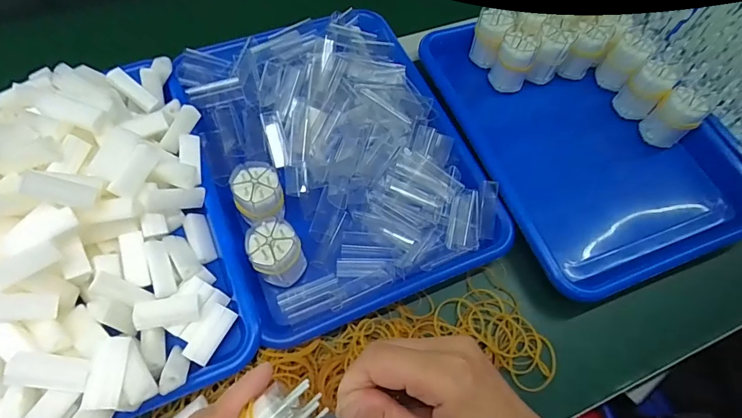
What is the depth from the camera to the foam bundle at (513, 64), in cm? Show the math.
Edges: (525, 32), (500, 92)
Real size parallel to the image plane ≈ 7.0 cm
Apparent size = sqrt((525 - 500)^2 + (92 - 32)^2) = 65 px
Focal length ≈ 430 px
Distance from the camera = focal length * real size / apparent size = 430 * 7.0 / 65 = 46.3 cm
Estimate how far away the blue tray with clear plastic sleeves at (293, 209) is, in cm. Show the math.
Edges: (235, 38), (354, 320)
Real size parallel to the image plane ≈ 29.2 cm
Apparent size = sqrt((354 - 235)^2 + (320 - 38)^2) = 306 px
Distance from the camera = focal length * real size / apparent size = 430 * 29.2 / 306 = 41.0 cm
